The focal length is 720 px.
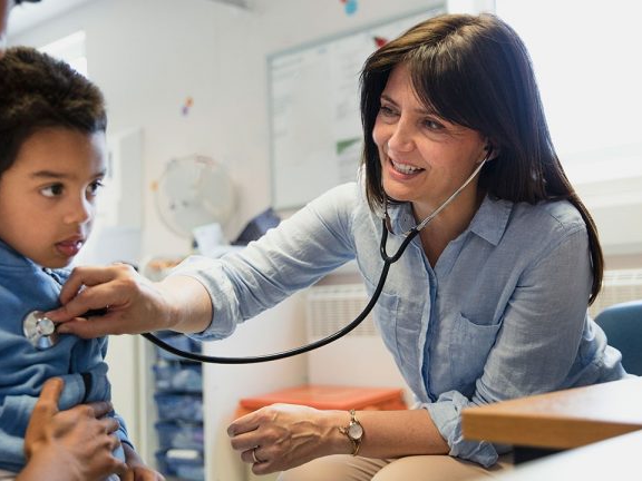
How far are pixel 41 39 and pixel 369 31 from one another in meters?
2.63

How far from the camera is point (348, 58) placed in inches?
124

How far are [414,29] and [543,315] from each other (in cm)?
56

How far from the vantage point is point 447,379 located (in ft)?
4.30

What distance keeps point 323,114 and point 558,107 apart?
104 centimetres

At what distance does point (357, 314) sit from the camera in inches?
114

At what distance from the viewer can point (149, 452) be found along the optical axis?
290 cm

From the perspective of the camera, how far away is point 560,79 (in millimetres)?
2637

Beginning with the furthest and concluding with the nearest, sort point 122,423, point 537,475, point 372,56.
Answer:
1. point 372,56
2. point 122,423
3. point 537,475

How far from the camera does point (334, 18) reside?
10.5ft

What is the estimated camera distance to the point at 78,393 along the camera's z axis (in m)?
0.99

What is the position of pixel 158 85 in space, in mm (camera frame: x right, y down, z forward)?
(-891, -854, 3918)

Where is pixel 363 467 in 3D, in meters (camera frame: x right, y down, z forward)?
(0.08, 0.41, 1.29)

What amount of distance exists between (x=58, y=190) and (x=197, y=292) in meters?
0.39

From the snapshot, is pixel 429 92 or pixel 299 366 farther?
pixel 299 366

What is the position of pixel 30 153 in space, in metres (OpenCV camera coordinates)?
(-0.40, -0.12, 0.98)

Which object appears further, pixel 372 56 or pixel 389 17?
pixel 389 17

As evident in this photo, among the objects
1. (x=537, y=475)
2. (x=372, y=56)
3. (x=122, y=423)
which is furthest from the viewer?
(x=372, y=56)

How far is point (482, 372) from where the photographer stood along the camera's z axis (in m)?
1.30

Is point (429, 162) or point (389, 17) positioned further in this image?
point (389, 17)

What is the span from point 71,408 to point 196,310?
1.17 ft

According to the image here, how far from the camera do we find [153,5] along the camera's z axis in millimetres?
3975

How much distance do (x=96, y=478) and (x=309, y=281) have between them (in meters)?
0.67
